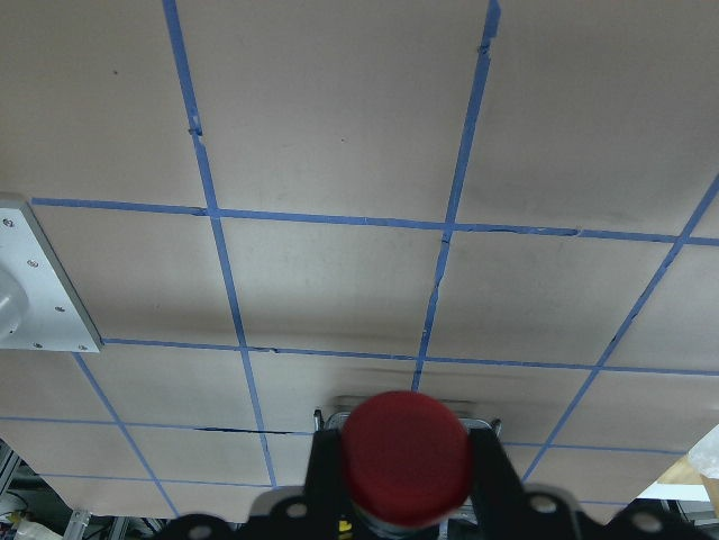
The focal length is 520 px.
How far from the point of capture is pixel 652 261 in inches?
21.80

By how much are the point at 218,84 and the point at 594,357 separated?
56.2cm

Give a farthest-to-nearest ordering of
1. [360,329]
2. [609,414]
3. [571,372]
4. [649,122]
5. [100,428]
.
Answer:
1. [100,428]
2. [609,414]
3. [571,372]
4. [360,329]
5. [649,122]

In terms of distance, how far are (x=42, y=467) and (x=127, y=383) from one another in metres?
0.439

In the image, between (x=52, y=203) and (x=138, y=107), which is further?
(x=52, y=203)

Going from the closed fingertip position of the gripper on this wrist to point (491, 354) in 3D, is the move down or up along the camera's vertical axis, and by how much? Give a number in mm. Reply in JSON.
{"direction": "down", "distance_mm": 52}

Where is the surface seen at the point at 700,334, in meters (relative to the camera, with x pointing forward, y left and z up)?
(0.642, -0.417, -0.077)

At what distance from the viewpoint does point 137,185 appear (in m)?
0.506

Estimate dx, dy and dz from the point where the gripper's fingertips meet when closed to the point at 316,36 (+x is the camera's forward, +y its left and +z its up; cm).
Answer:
(23.6, 4.8, 23.7)

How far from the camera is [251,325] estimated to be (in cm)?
66.4

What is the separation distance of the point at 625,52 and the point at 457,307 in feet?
1.052

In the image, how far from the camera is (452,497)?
0.132 meters

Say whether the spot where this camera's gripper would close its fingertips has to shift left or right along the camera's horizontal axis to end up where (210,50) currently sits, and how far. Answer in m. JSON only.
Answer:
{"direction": "left", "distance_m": 0.131}

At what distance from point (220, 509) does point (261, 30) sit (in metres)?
1.067

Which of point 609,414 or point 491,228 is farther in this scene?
point 609,414

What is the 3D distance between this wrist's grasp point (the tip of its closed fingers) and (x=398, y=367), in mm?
566

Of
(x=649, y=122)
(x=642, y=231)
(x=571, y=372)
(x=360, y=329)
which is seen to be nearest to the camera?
(x=649, y=122)

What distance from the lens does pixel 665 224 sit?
0.517 m

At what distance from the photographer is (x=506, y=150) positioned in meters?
0.463

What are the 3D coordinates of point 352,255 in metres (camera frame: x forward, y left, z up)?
(0.566, 0.011, 0.018)

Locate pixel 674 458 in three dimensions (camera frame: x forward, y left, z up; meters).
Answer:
(0.894, -0.537, -0.321)

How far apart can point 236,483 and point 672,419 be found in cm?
79.4

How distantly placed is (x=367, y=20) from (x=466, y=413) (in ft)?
1.976

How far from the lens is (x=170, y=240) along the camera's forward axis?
1.836 ft

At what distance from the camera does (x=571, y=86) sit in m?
0.417

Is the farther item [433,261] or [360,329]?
[360,329]

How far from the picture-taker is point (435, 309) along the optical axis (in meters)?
0.628
